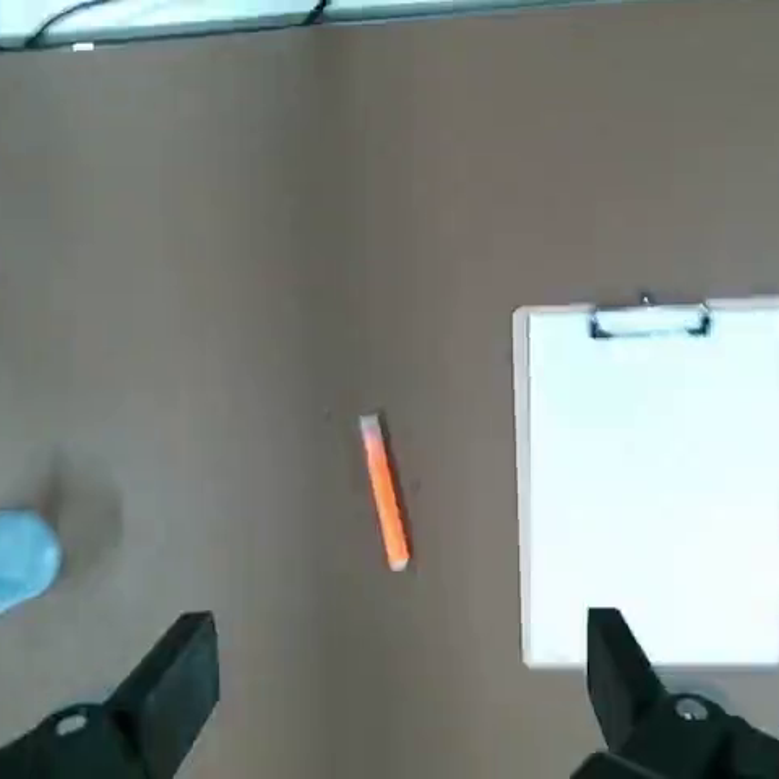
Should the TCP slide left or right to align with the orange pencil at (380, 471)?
Left, no doubt.

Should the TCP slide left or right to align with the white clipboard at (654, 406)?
Right, no doubt.

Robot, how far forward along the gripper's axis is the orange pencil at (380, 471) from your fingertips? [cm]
Estimated 37.0 cm.

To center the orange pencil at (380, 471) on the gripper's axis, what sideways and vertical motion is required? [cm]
The gripper should go 4.4 cm left and 5.5 cm down.

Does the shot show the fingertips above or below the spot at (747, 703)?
The fingertips appear above the spot at (747, 703) in the shot.

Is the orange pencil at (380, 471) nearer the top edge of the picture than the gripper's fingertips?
Yes.

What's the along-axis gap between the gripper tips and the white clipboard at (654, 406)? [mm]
About 363 mm along the axis.

